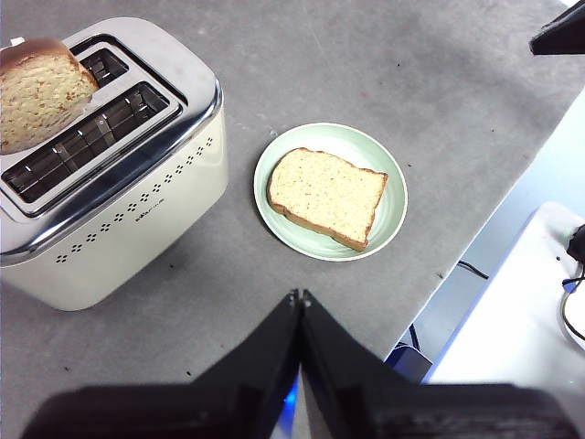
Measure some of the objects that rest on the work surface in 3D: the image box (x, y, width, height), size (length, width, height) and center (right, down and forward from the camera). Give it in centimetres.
light green plate: [253, 123, 155, 139]; [19.9, 19.3, 1.6]; [5.2, -4.0, 54.8] cm

